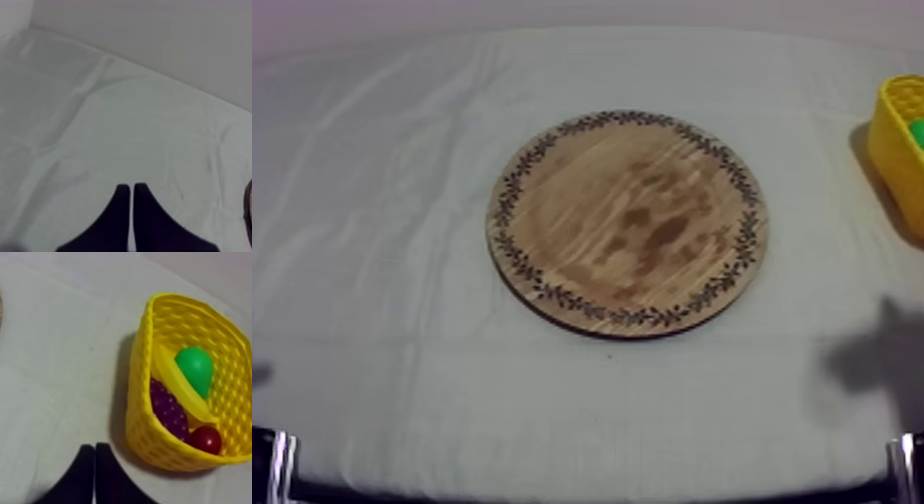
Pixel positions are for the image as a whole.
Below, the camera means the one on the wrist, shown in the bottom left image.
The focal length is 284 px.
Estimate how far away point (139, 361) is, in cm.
29.5
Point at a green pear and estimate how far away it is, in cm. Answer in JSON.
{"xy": [193, 368], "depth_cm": 36.6}
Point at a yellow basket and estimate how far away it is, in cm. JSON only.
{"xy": [159, 449], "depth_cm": 27.3}
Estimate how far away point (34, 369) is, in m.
0.343
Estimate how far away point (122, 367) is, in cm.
38.9
